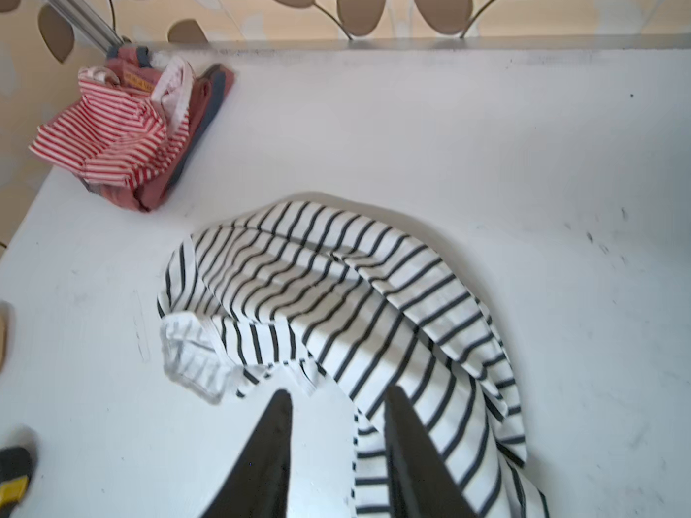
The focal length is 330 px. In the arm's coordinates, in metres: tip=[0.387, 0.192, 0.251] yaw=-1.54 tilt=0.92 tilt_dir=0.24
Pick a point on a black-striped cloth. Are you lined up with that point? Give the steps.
Black-striped cloth: pixel (304, 281)
Going straight down, the gripper lands at: (402, 392)
Error right in the image ≈ -0.096 m
Error up in the image ≈ 0.101 m
Image right, in the arm's axes = (cos(yaw), sin(yaw)) = (cos(-1.54), sin(-1.54)) = (0.031, -1.000)
Image up, in the arm's axes = (-sin(yaw), cos(yaw)) = (1.000, 0.031)
Move = error right × image right + error up × image up = -0.096 × (0.031, -1.000) + 0.101 × (1.000, 0.031) = (0.098, 0.099) m
Goal = tip + move = (0.387, 0.192) + (0.098, 0.099) = (0.485, 0.291) m
Distance to move = √(0.098² + 0.099²) = 0.139 m
Lined up (within 0.02 m)? 0.139 ≥ 0.02, so no
